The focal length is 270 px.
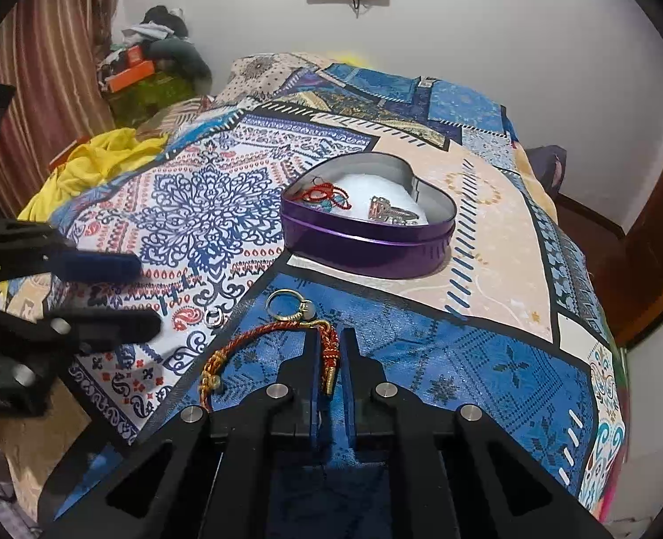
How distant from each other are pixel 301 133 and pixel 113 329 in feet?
0.88

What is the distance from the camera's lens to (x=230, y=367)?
0.12 m

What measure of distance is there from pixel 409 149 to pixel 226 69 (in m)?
1.68

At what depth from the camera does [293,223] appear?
0.15 m

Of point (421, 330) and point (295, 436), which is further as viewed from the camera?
point (421, 330)

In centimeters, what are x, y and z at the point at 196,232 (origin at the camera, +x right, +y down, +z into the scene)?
(-9.6, -2.7, 17.7)

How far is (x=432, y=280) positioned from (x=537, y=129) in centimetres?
155.2

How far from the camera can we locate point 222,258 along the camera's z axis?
0.524ft

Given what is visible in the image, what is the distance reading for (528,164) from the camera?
459mm

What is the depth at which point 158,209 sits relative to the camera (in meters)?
0.19

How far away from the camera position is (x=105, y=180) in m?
0.45

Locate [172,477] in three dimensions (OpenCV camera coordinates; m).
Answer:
(-0.036, 0.048, 0.041)

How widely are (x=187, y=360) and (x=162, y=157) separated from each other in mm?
215

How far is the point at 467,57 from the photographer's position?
896 mm

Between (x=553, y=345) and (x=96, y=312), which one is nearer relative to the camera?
(x=96, y=312)

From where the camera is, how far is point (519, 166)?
17.52 inches

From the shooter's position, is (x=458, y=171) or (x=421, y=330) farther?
(x=458, y=171)
